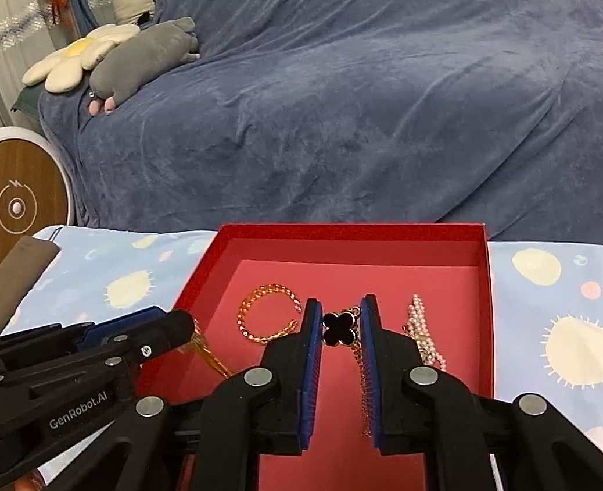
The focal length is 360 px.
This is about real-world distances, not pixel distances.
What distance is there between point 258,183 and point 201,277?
0.568 m

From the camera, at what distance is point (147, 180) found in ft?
3.191

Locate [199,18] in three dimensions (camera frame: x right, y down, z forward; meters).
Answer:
(-0.430, -0.876, 1.170)

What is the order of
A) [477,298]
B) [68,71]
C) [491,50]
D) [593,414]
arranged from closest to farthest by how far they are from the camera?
[593,414]
[477,298]
[491,50]
[68,71]

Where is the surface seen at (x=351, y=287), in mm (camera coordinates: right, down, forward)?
(43, 37, 308)

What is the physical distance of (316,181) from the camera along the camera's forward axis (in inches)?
30.92

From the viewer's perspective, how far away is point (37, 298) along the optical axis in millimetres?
419

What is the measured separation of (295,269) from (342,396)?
0.443ft

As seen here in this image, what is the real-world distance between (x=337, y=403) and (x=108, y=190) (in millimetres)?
1105

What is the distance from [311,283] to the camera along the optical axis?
1.064ft

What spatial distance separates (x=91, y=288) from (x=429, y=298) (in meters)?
0.395

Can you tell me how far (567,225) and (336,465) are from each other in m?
0.682

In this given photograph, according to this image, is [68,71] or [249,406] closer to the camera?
[249,406]

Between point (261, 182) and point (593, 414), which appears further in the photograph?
point (261, 182)

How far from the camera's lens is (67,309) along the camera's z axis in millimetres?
386

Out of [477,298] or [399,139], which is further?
[399,139]

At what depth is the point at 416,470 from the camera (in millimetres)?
188

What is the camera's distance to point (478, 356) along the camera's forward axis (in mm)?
227

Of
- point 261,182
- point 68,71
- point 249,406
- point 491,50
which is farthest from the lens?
point 68,71

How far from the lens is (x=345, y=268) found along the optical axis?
32.4 centimetres

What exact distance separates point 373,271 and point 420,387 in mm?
243

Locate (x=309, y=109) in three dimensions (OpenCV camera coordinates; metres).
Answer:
(0.013, -0.283, 0.712)

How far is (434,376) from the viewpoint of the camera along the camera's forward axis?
76 millimetres
